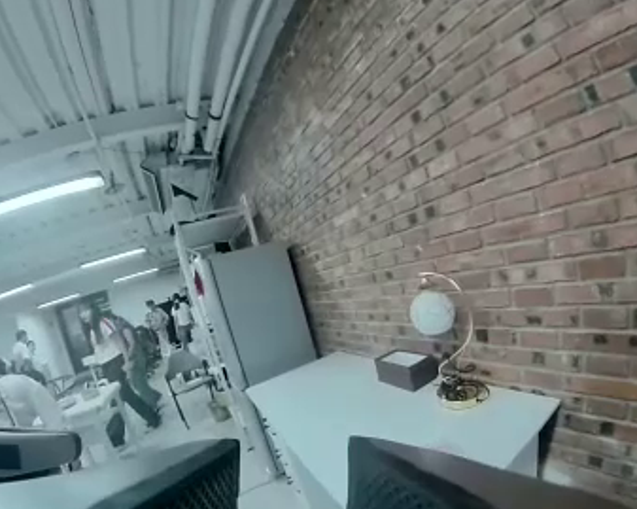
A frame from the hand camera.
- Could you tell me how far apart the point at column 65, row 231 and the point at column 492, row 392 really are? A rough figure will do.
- Roughly 4.7 m.
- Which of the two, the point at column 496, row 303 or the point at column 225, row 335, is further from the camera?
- I'd go with the point at column 225, row 335.
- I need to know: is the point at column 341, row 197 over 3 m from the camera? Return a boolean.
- False
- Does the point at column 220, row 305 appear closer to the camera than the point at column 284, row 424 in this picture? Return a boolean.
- False
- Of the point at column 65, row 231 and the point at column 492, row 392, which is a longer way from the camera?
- The point at column 65, row 231 sits farther back.
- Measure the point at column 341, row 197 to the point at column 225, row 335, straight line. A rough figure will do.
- That's roughly 1.0 m.
